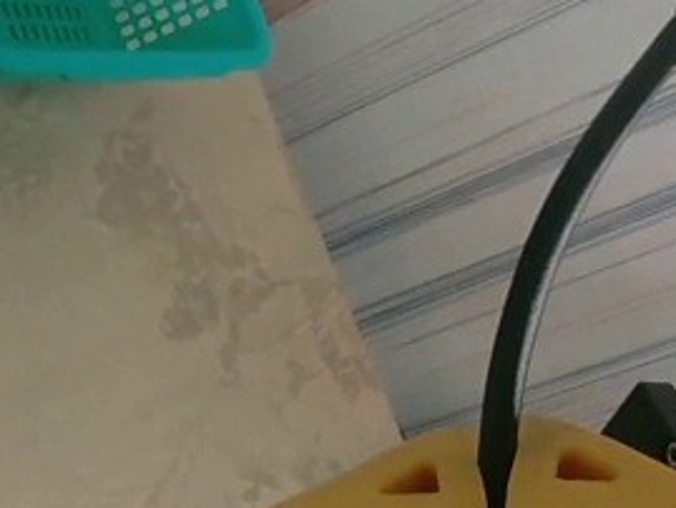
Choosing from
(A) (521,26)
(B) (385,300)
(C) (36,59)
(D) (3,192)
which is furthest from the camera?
(B) (385,300)

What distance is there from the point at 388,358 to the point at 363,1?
1.063 feet

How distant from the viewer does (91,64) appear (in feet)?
1.664

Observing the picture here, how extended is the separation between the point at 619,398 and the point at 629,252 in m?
0.126

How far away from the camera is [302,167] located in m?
0.922

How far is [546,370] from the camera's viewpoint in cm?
85.3

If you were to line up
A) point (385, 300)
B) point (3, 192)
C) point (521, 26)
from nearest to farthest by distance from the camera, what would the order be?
point (3, 192), point (521, 26), point (385, 300)

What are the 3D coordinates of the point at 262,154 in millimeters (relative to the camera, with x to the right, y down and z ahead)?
(-60, -82, 812)

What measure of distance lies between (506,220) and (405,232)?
0.095 metres

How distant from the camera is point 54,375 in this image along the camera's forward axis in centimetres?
57.1

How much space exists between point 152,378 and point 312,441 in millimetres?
157

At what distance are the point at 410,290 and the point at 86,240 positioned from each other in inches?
13.83

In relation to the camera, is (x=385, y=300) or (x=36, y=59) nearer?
(x=36, y=59)

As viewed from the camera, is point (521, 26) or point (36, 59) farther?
point (521, 26)

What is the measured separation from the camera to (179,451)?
0.631 metres

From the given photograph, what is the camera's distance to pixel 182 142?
72.8cm

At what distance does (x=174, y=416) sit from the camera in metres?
0.636

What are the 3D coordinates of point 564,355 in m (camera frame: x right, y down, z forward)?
(0.195, 0.087, 0.843)

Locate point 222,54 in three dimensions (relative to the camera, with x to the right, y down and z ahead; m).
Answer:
(-0.070, -0.123, 0.605)

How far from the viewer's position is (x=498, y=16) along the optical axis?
0.812 meters

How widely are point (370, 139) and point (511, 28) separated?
0.539 ft

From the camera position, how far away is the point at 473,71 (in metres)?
0.831
